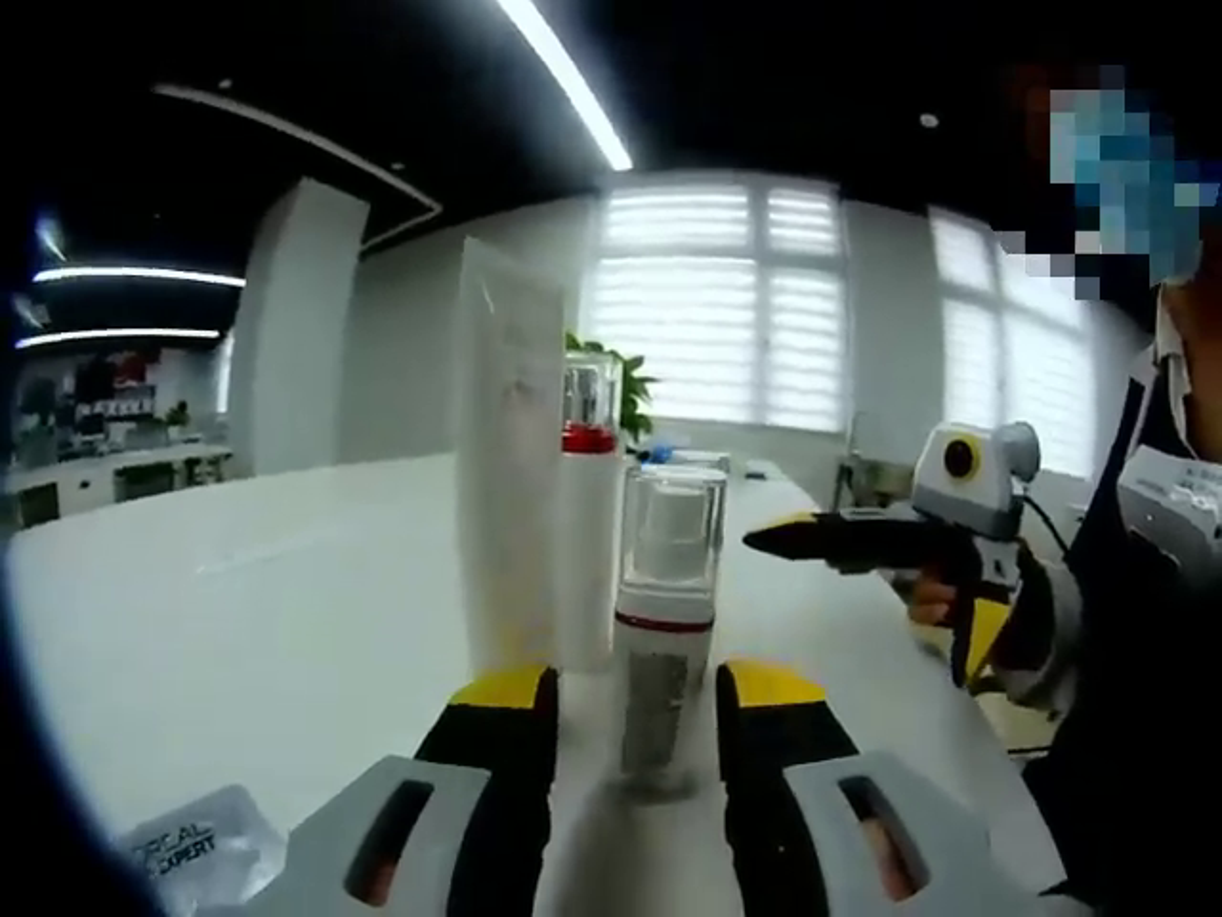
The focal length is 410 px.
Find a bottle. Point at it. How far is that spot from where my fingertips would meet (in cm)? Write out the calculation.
Where the fingertips would meet: at (621, 640), depth ≈ 12.4 cm
Bottle: at (673, 501), depth ≈ 11.5 cm
Forward = object depth - fingertip depth = 11.5 - 12.4 = -0.9 cm
Right of the fingertips ≈ 1.5 cm
Down from the fingertips ≈ -4.6 cm
Total distance = sqrt(forward^2 + right^2 + down^2) = sqrt((-0.9)^2 + 1.5^2 + (-4.6)^2) = 4.9 cm
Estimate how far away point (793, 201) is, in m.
2.127
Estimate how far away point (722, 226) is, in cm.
227.6
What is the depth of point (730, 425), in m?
2.434
